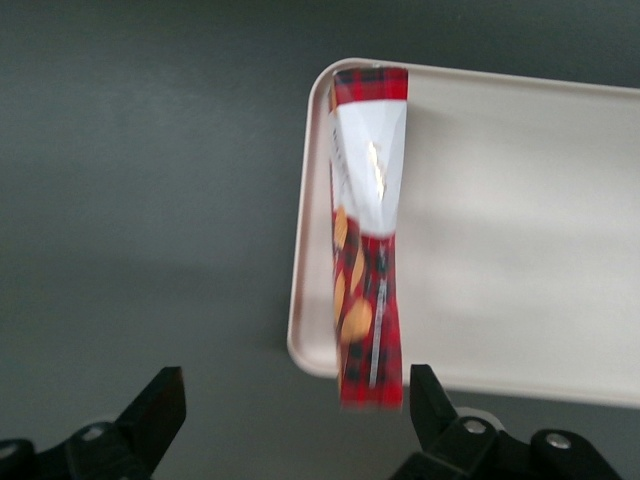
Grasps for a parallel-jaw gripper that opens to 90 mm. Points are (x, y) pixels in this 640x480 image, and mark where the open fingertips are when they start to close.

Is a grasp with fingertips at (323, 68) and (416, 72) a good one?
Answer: No

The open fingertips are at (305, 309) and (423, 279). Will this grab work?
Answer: Yes

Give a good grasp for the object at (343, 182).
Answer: [[317, 230], [407, 232]]

